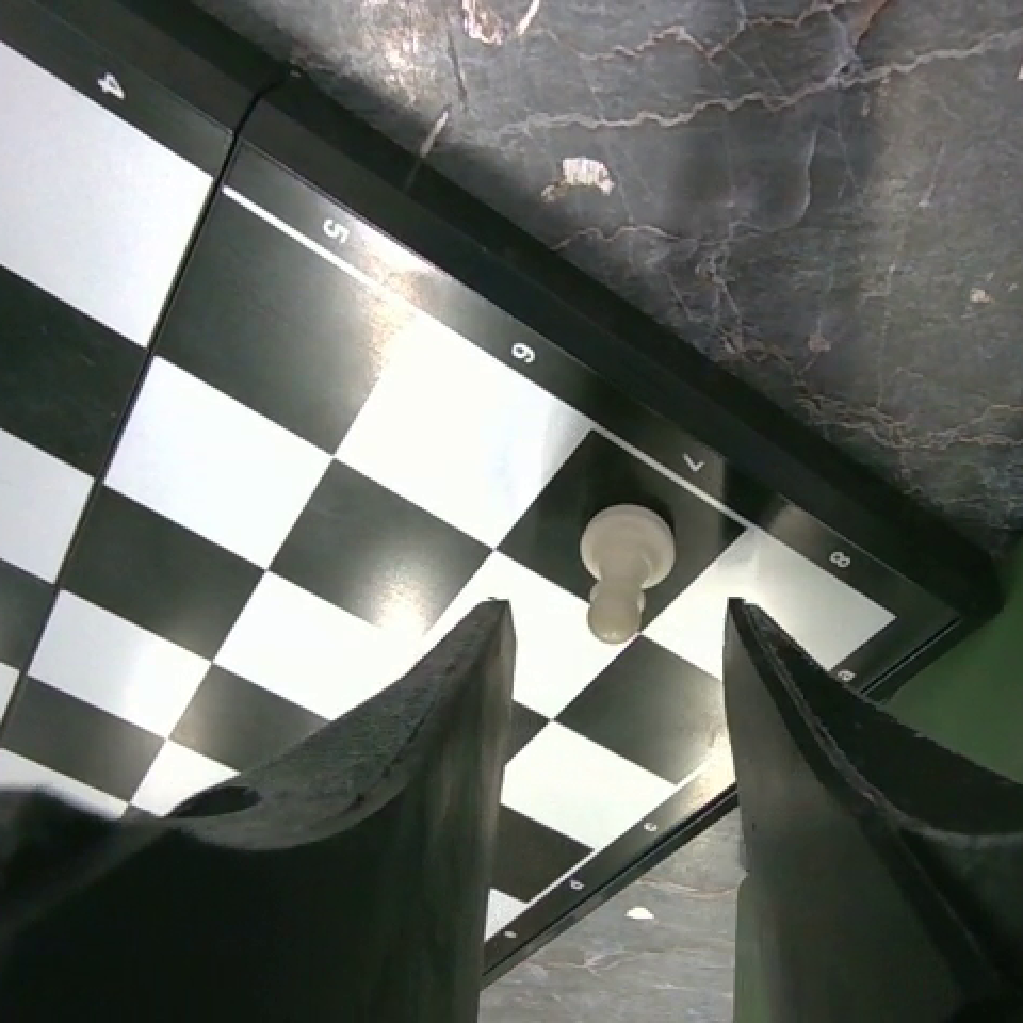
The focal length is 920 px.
If this photo were printed on thin paper and viewed from the back against a light, which side would the board at (158, 437) be on, left or right?
1) right 2) left
1) right

If arms enter from the left and right edges of the photo and the nearer arm always does the grasp, should the right arm take the board at (158, 437)?
1) yes 2) no
2) no

